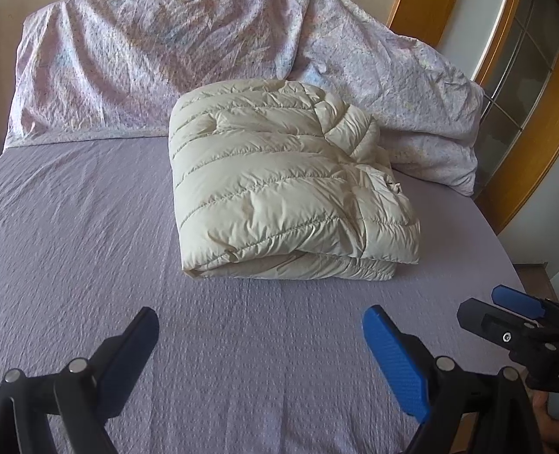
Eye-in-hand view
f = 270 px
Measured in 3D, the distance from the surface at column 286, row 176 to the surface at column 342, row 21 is 42 cm.
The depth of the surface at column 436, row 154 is 56 cm.
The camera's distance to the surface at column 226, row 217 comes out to 24 cm.
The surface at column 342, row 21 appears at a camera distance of 42 cm.
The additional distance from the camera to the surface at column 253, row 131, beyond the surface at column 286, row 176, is 5 cm.
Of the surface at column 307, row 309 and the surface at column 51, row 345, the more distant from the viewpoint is the surface at column 307, row 309.
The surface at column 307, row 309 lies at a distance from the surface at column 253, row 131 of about 22 cm.
